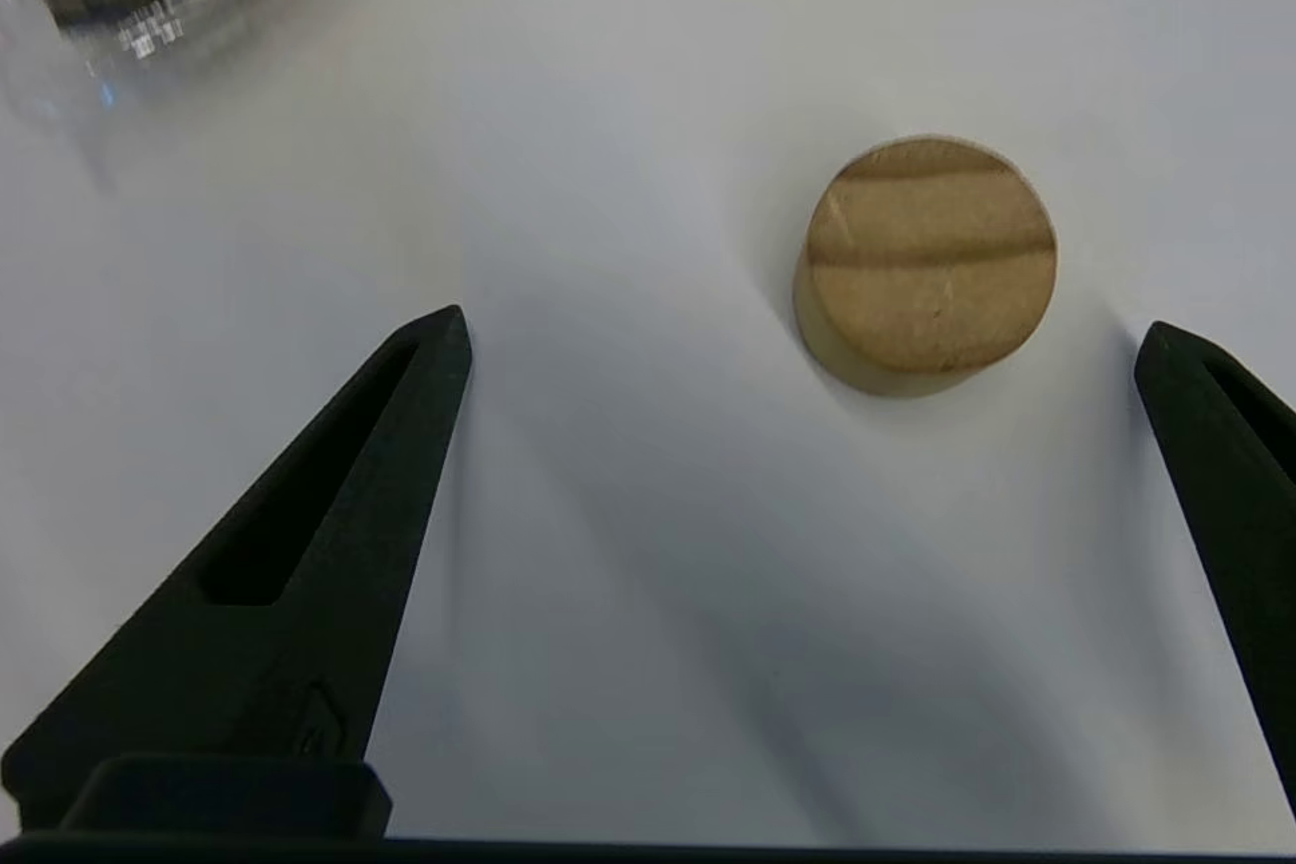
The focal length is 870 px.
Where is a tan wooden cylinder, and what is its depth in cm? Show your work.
Position in the image: (928, 256)
Edge pixels: (858, 158), (978, 372)
Size in the image = sqrt((978 - 858)**2 + (372 - 158)**2) = 245 px
Actual size ~ 3.2 cm
Depth = focal length * actual size / size in the image = 870 * 3.2 / 245 = 11.4 cm
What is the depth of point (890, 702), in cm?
13.1
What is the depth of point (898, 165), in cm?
11.5
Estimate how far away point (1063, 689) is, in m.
0.133
